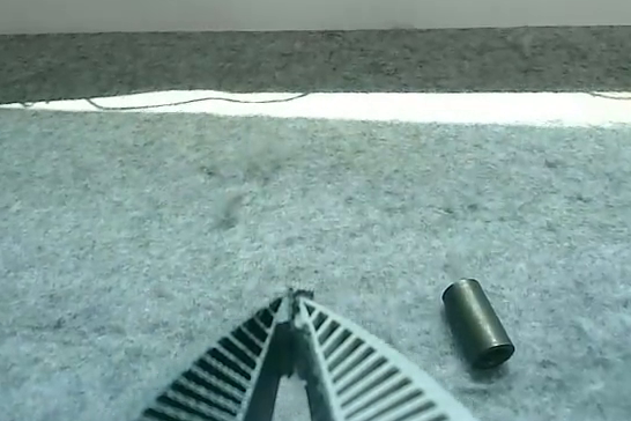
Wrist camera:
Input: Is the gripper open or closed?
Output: The gripper is closed, with its fingertips together.
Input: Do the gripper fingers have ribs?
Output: Yes, both fingers have ribs.
Input: How long is the short black sleeve at pixel (477, 323) please? A rough figure will do. Reply in plain English.
Output: I make the short black sleeve at pixel (477, 323) about 0.04 metres.
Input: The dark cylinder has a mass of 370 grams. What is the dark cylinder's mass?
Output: 370 grams
Input: How much jaw opening does the short black sleeve at pixel (477, 323) require? A rough figure will do. Reply in plain English.
Output: It measures about 0.02 metres.
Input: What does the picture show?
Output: A ribbed two-fingered gripper points forward over a grey carpet-like surface, with a small dark metallic cylinder lying to the right.
